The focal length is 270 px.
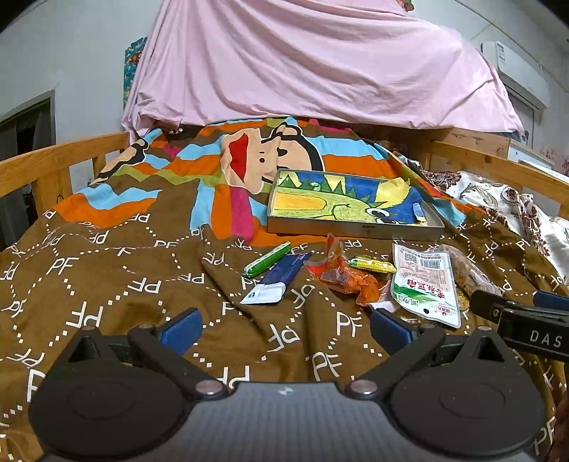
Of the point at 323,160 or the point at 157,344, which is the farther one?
the point at 323,160

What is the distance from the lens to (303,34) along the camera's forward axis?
74.1 centimetres

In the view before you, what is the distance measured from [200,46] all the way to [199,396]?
3.816 feet

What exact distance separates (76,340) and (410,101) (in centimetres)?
102.1

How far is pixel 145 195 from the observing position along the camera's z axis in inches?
16.67

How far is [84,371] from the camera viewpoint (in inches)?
2.05

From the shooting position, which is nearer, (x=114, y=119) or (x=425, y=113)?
(x=425, y=113)

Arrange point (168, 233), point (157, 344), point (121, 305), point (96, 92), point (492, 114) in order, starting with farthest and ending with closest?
point (96, 92), point (492, 114), point (168, 233), point (121, 305), point (157, 344)

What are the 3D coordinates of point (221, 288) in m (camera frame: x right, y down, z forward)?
(-0.074, 0.047, 0.291)

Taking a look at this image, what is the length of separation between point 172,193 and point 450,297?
472 millimetres

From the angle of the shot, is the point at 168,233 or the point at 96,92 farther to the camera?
the point at 96,92

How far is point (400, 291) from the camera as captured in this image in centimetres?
28.6

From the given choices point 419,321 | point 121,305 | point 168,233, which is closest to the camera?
point 121,305

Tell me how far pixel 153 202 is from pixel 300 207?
11.96 inches

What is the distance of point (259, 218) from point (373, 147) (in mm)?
543

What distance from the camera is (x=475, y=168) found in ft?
2.11

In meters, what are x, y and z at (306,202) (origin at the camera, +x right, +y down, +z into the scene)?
(0.044, -0.098, 0.583)

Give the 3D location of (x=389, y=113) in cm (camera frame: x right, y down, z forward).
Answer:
(36.4, -47.0, 79.2)

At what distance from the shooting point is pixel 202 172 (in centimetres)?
61.2

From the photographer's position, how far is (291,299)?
27.8cm

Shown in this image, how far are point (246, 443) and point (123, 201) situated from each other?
18.85 inches

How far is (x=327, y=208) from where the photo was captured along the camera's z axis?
56.6cm

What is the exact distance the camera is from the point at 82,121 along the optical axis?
91.5 centimetres
